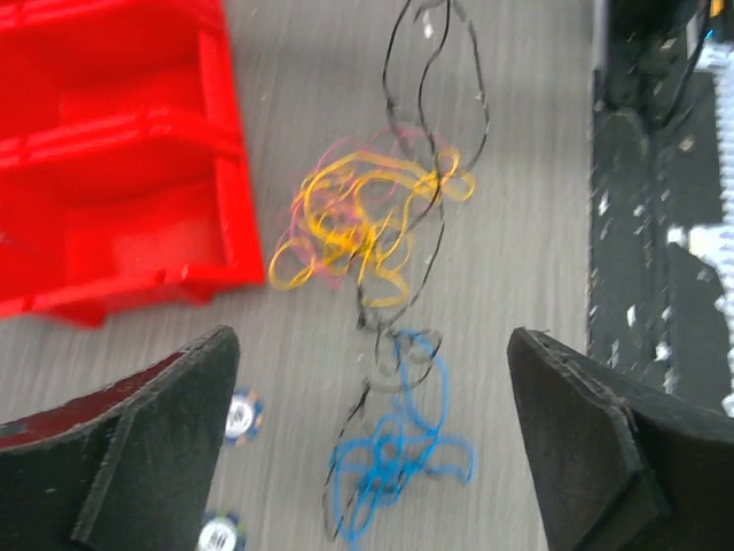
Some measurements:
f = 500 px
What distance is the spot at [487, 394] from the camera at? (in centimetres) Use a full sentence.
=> From the viewpoint of this photo, the spot at [487, 394] is 36.9cm away.
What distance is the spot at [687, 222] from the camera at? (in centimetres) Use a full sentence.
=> From the viewpoint of this photo, the spot at [687, 222] is 38.8cm away.
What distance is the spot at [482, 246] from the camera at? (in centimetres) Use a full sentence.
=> From the viewpoint of this photo, the spot at [482, 246] is 39.9cm away.
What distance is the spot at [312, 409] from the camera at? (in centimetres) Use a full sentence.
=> From the viewpoint of this photo, the spot at [312, 409] is 37.7cm away.
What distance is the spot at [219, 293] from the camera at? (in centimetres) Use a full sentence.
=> From the viewpoint of this photo, the spot at [219, 293] is 40.6cm away.
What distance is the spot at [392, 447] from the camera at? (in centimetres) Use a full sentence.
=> From the viewpoint of this photo, the spot at [392, 447] is 36.4cm away.
